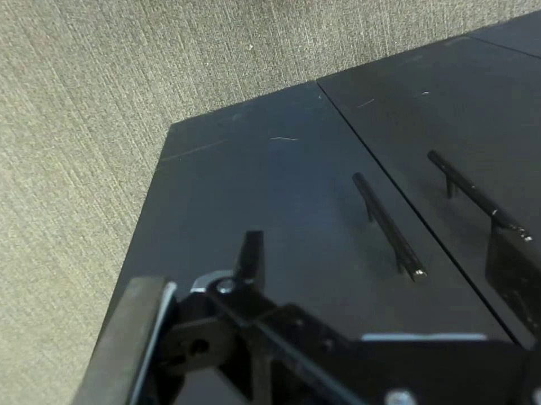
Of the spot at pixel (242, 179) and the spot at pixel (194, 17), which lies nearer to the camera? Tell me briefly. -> I'd say the spot at pixel (242, 179).
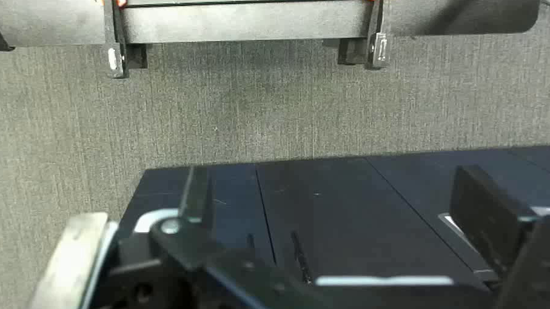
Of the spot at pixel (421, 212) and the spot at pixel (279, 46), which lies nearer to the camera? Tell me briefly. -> I'd say the spot at pixel (421, 212).
